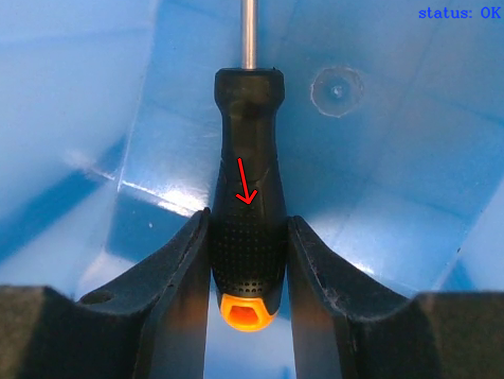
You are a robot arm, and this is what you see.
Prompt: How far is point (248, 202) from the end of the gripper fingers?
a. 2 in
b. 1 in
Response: b

